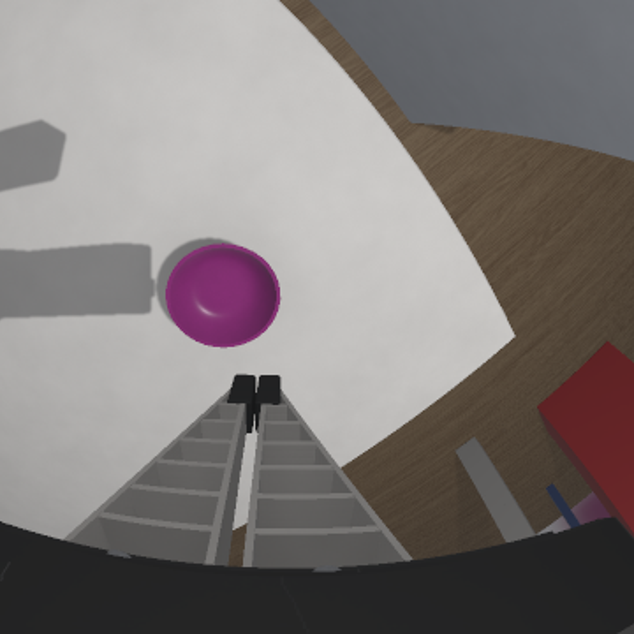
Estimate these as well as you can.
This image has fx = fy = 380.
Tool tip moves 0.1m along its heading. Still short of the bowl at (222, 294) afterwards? yes
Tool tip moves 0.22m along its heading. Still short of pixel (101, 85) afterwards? no
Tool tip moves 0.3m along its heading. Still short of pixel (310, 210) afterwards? no
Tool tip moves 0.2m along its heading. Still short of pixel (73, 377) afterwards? no
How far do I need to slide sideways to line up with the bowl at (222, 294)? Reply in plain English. About 0.038m left.
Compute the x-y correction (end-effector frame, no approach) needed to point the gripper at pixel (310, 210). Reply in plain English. Translate 0.029m right and 0.065m up.
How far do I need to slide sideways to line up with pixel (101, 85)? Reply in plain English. Roughly 0.115m left.
